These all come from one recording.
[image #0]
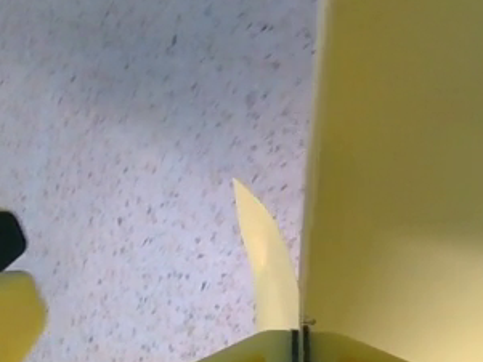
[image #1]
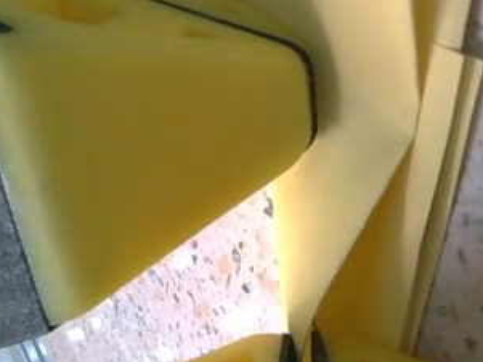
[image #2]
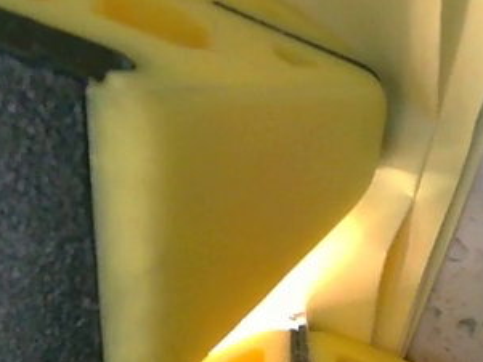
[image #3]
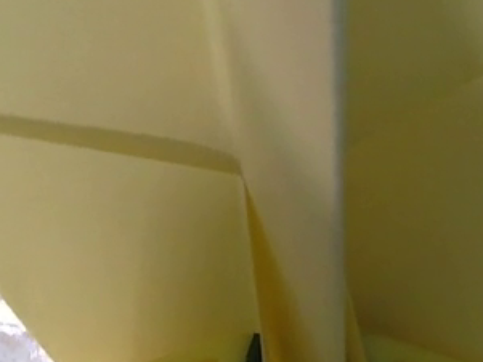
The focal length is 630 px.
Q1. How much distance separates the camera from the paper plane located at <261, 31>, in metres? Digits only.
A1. 0.090

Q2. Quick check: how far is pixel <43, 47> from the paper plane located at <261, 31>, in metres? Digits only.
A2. 0.033

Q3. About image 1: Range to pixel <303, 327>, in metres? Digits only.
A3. 0.097

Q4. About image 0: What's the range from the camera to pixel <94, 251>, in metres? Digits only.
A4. 0.375

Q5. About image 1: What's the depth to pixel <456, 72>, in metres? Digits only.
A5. 0.065

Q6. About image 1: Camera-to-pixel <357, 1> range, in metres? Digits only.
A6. 0.072

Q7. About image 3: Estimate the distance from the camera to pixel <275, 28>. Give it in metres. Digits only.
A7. 0.089

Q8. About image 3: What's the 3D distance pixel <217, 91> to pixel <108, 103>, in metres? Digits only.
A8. 0.017

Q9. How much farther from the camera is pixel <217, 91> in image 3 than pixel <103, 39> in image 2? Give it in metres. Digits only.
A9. 0.052

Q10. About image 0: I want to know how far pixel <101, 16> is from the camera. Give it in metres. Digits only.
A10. 0.369

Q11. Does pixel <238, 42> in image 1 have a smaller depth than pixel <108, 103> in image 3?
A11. yes

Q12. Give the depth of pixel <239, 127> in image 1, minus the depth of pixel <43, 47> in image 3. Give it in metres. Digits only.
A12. -0.021

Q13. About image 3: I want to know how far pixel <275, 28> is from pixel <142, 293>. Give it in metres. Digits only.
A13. 0.047

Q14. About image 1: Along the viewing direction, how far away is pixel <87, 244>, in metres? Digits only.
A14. 0.071

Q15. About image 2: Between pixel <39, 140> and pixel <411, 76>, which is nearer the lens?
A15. pixel <39, 140>

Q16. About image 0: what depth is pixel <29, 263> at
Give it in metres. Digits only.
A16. 0.426

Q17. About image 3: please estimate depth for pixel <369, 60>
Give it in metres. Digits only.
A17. 0.092

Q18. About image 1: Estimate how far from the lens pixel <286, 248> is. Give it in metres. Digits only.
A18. 0.099

